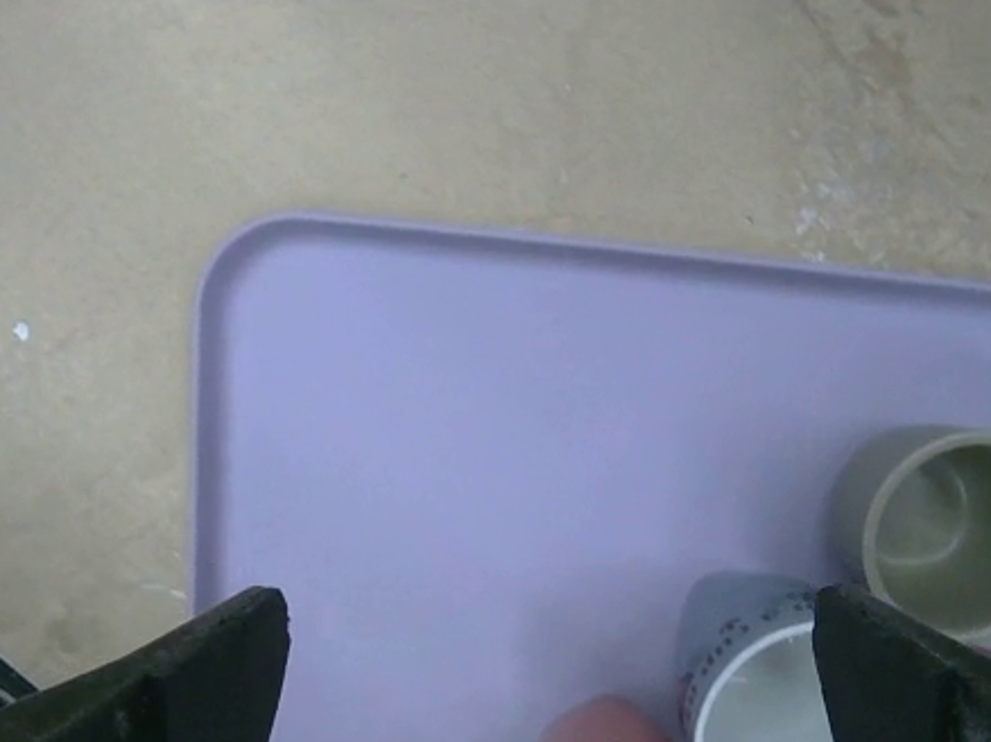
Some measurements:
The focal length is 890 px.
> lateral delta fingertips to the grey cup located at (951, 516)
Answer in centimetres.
14.2 cm right
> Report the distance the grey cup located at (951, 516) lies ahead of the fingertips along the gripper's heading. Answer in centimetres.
11.2 cm
